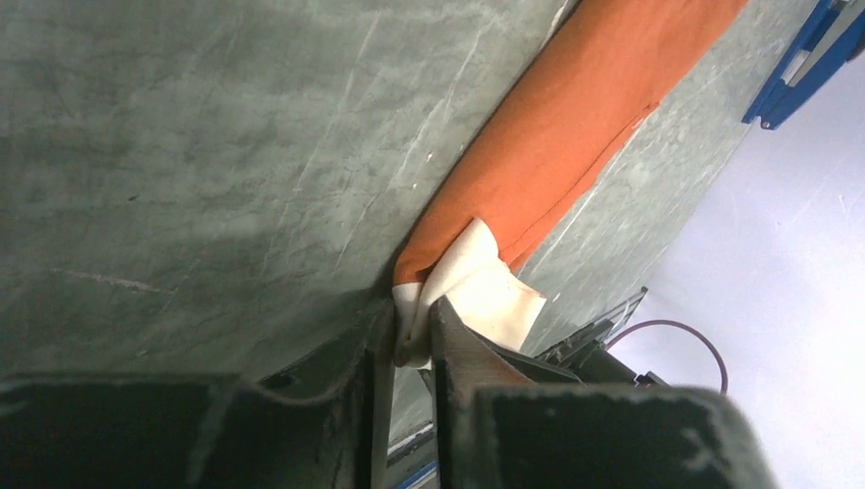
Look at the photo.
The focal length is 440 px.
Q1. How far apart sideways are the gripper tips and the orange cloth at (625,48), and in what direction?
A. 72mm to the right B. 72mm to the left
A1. A

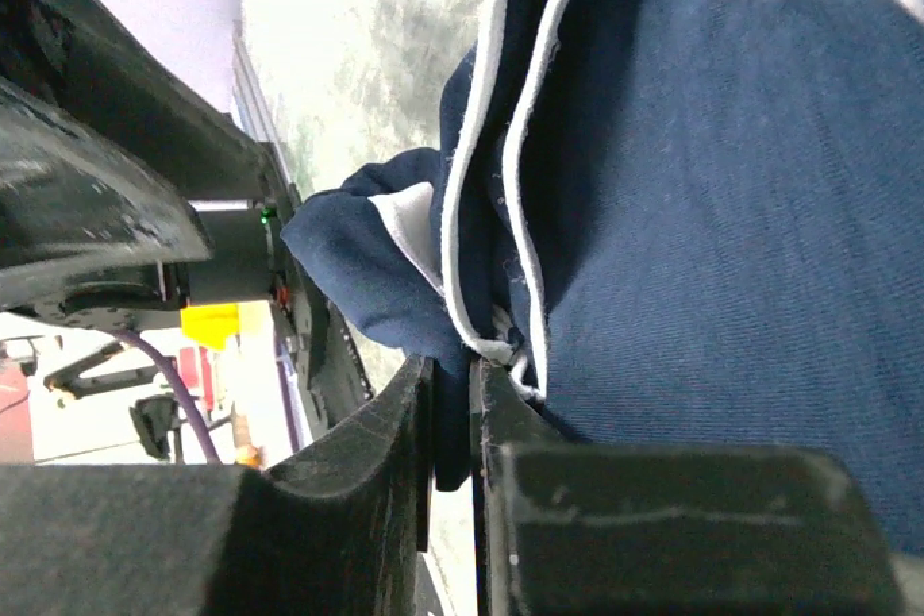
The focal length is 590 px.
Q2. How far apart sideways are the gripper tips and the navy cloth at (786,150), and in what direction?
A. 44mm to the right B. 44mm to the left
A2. A

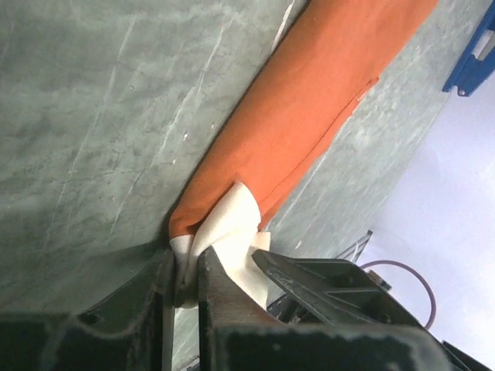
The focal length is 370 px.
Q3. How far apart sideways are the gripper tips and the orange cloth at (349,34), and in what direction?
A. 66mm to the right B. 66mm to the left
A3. A

